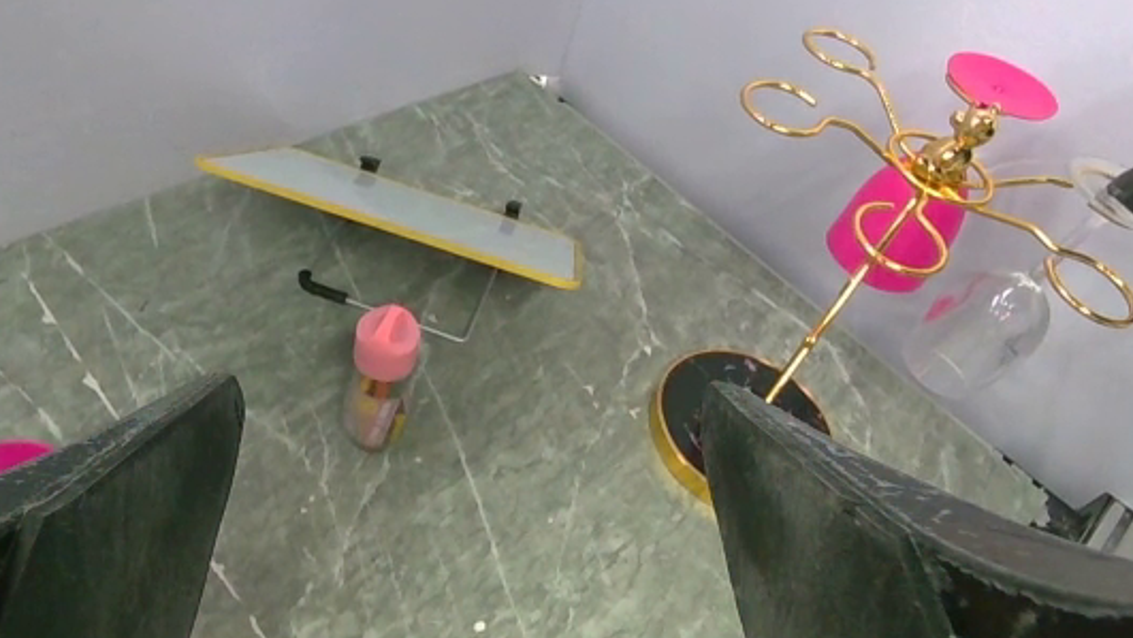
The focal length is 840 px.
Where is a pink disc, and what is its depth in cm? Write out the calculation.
Location: (984, 77)
Endpoints: (948, 67), (1056, 106)
Size in the image = sqrt((1056 - 948)**2 + (106 - 67)**2) = 115 px
Real size ~ 7.5 cm
Depth = focal length * real size / size in the image = 840 * 7.5 / 115 = 54.8 cm
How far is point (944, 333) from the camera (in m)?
0.584
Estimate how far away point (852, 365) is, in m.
0.784
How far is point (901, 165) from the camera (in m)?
0.493
